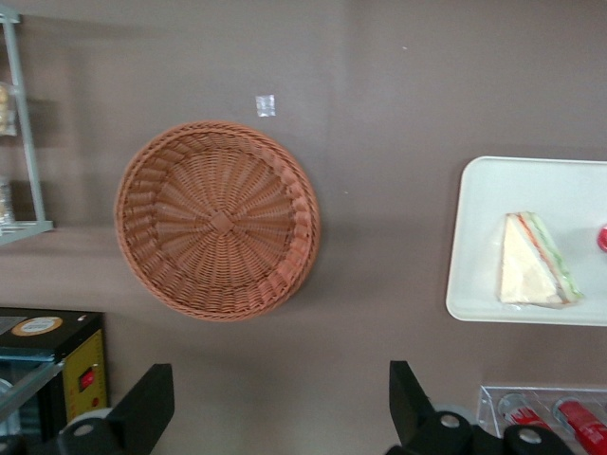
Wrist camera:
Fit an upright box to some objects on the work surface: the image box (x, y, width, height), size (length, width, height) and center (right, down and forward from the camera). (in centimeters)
1. brown wicker basket: [116, 121, 204, 200], [28.5, 28.2, 5.9], [-12.4, -0.7, 55.3] cm

